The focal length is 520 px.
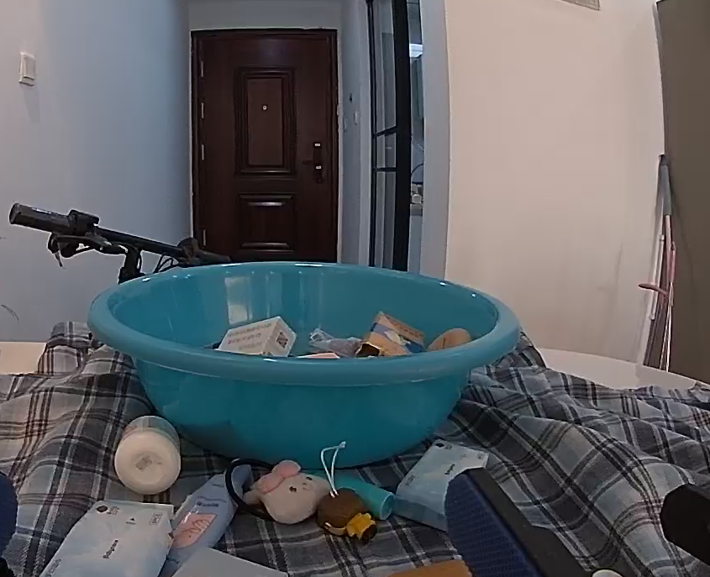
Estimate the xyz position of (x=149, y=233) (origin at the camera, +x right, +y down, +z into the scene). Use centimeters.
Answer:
(-110.4, -30.9, 265.0)

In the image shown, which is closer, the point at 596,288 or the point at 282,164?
the point at 596,288

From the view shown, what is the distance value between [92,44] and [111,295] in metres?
1.718

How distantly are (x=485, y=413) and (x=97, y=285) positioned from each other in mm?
1769

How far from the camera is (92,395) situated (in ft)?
1.174

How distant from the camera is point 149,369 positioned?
0.314 metres

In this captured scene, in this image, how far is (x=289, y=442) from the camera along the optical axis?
30.1cm

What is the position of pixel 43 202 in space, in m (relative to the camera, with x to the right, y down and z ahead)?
(-0.898, -0.269, 1.305)

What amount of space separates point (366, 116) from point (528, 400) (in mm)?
3133

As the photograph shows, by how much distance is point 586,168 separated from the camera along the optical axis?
5.521 ft

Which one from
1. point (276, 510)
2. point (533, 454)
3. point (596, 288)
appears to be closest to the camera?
point (276, 510)

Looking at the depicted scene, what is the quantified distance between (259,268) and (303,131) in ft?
12.182

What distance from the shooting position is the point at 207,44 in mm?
3774

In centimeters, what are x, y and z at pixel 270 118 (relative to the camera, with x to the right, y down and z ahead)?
(-63.7, -138.1, 398.4)

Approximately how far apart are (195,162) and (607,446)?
409.5 cm

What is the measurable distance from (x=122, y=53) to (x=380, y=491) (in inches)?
91.81

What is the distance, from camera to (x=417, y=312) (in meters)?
0.514

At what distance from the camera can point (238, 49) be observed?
3.822 metres

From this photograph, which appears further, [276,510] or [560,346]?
[560,346]

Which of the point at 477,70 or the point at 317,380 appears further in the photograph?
the point at 477,70

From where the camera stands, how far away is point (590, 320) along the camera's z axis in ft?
5.934

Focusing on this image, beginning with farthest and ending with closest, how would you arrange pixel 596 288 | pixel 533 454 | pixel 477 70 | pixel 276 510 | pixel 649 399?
pixel 596 288 > pixel 477 70 > pixel 649 399 > pixel 533 454 > pixel 276 510

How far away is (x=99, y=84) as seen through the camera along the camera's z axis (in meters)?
1.733
